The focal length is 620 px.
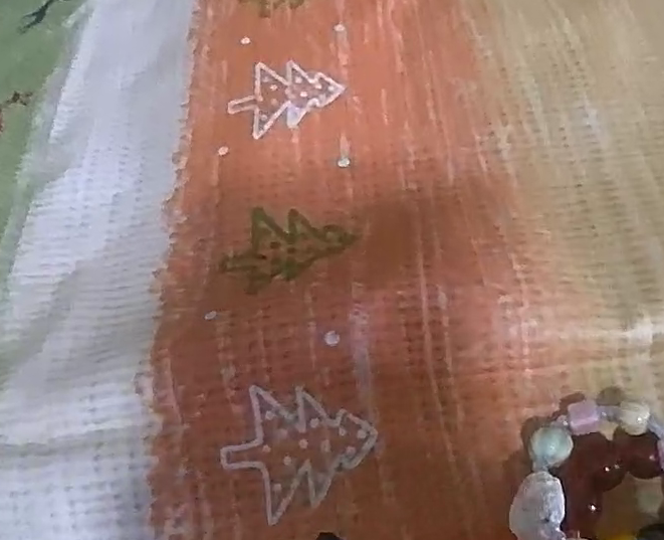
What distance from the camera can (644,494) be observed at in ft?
0.442

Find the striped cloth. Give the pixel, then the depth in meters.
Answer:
[477, 156], 0.195 meters

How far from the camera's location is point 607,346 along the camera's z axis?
0.507ft

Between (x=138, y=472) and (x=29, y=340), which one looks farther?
(x=29, y=340)

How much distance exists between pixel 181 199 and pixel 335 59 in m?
0.078

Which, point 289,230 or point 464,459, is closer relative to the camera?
point 464,459

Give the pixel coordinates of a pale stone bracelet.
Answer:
[559,496]

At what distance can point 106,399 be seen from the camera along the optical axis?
0.171m

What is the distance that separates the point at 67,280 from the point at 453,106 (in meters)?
0.143

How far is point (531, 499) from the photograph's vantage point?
12.9cm

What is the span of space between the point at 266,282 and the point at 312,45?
10.7cm

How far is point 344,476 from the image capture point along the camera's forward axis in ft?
0.497

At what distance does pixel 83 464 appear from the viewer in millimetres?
162

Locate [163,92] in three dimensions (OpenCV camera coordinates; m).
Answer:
(-0.070, -0.073, 0.237)

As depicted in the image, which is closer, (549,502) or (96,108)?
(549,502)

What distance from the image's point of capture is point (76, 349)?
0.598 ft

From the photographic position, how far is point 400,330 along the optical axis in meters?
0.166

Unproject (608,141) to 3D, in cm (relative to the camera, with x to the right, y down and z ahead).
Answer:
(8.9, -4.6, 19.1)

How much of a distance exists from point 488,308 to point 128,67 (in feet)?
0.616
